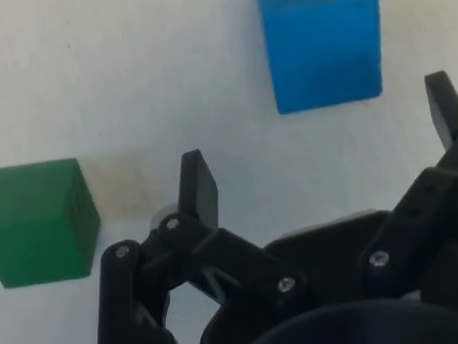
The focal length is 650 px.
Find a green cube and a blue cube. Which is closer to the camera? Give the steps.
Green cube: at (35, 223), depth ≈ 34.0 cm
Blue cube: at (318, 3), depth ≈ 27.0 cm
Compare the depths: 27.0 < 34.0
Closer: blue cube
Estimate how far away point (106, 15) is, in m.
0.319
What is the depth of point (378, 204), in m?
0.407
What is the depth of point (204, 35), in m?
0.328
